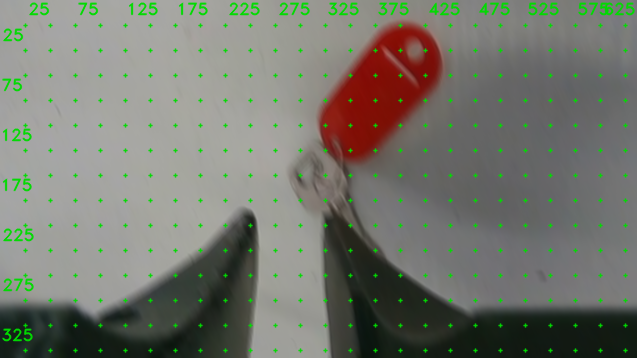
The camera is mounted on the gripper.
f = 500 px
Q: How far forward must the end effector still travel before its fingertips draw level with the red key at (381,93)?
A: 1.2 in
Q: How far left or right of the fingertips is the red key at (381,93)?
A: 1.1 in to the right
